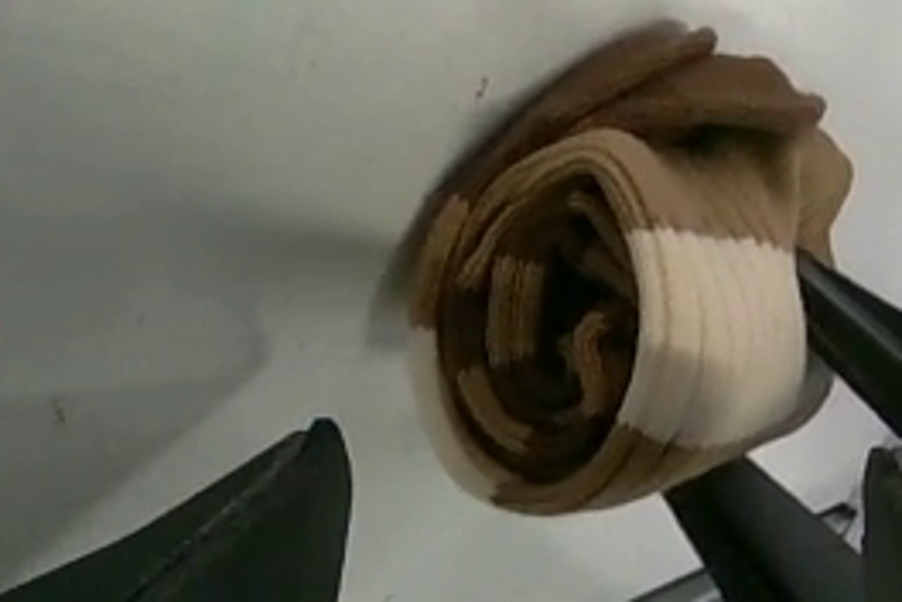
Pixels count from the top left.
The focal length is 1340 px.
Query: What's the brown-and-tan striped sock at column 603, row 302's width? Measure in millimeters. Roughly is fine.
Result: 55 millimetres
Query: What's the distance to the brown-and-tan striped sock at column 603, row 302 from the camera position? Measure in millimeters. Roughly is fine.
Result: 166 millimetres
